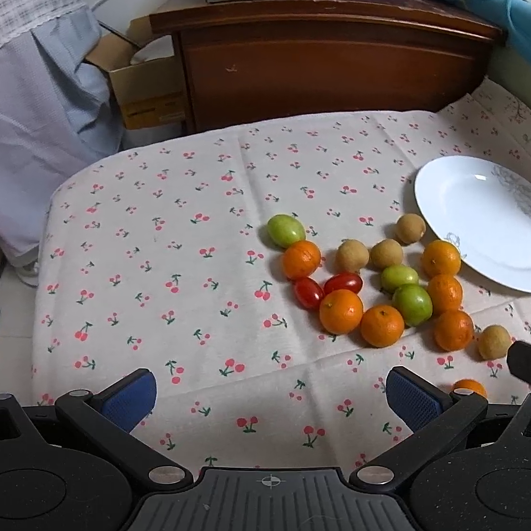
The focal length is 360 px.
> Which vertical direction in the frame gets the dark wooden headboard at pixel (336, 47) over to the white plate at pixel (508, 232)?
down
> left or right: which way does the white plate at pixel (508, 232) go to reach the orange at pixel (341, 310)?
left
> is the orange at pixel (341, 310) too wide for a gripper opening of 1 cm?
Yes.
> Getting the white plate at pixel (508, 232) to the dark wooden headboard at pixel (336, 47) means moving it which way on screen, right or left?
left
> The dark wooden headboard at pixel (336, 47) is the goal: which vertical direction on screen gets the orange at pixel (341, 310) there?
up
